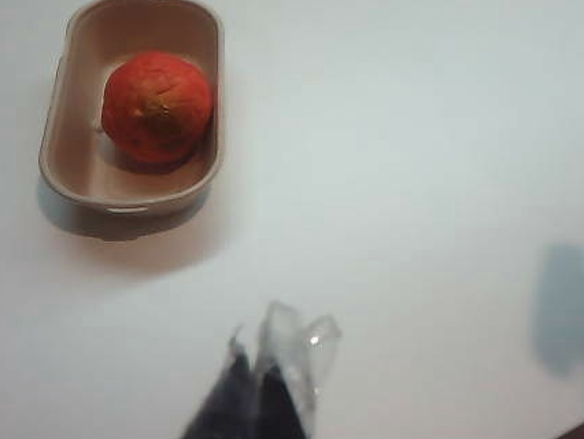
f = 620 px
Input: Test item: indicate whether the paper lunchbox at <70, 122> is located left or right of the gripper.
Output: Left
Input: Horizontal alignment with the orange at <156, 106> requires moving which way, left or right?
Output: Left
Input: Does the TCP fall short of the paper lunchbox at <70, 122> after 10 cm along its heading? True or false?
Output: True
